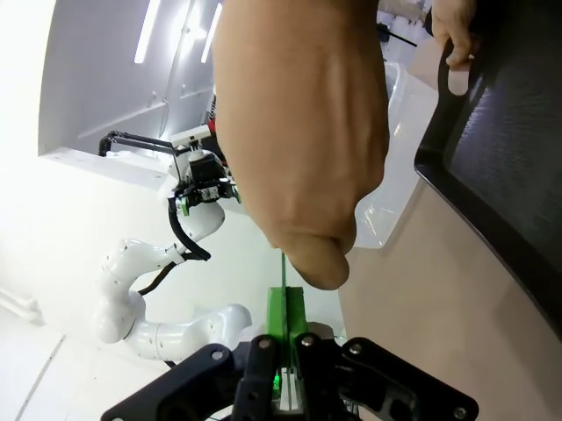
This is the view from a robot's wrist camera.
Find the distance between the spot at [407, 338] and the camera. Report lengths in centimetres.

39.6 centimetres

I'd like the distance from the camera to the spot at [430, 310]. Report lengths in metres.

0.365 metres

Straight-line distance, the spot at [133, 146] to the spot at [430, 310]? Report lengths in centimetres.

227.4 centimetres

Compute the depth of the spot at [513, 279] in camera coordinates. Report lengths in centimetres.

24.3 centimetres

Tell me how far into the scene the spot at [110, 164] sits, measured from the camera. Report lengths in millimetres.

1860 millimetres

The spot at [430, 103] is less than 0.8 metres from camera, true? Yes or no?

yes

